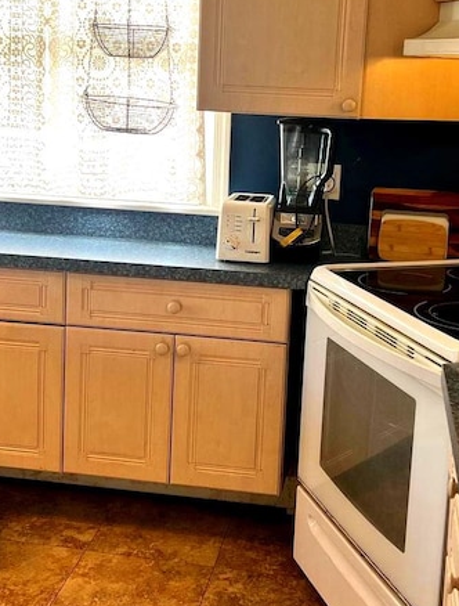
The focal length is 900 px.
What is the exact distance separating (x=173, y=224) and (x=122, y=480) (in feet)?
2.94

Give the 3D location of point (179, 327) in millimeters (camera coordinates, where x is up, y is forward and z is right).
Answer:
(-74, 2851, -158)

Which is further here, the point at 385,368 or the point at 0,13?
the point at 0,13

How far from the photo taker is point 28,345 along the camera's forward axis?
2963 mm

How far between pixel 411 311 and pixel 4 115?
177 cm

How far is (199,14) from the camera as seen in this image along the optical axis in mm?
2732

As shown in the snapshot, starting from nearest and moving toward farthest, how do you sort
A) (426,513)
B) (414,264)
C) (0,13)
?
(426,513) → (414,264) → (0,13)

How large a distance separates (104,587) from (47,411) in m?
0.61

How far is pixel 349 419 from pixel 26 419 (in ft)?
3.86

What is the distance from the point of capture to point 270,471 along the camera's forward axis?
9.52 ft

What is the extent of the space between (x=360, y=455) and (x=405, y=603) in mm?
365

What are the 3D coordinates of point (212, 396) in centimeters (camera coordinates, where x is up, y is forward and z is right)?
(-29, 288, -5)

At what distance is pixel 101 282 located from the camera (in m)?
2.88

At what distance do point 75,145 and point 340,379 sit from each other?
1.38 metres

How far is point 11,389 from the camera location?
301 centimetres

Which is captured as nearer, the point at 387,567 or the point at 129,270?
the point at 387,567

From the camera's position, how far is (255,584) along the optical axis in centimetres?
270

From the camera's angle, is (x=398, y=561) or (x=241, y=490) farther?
(x=241, y=490)

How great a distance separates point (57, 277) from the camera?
289 cm

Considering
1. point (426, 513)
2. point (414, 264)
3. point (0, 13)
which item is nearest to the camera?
point (426, 513)

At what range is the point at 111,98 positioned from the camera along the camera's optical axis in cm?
310

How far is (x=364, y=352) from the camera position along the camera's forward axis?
223 cm

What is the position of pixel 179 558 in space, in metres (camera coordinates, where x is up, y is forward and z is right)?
(-0.77, 2.83, -0.15)
